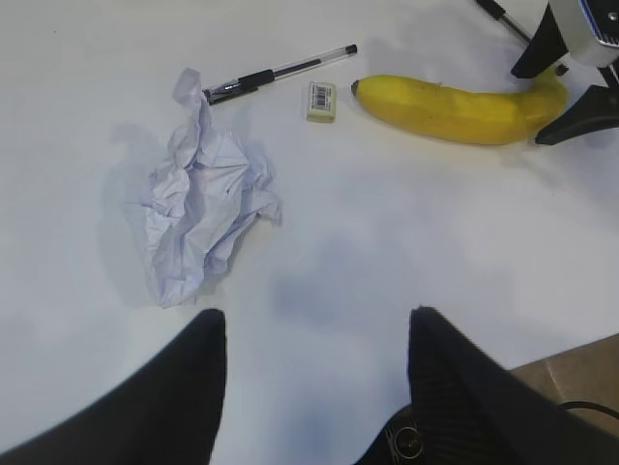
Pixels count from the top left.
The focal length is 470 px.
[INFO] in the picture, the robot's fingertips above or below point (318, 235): below
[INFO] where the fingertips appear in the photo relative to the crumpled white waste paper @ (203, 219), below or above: below
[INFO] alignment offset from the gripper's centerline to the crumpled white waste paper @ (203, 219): left: 2.8 in, then down: 1.4 in
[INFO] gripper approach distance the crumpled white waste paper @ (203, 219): 7.0 in
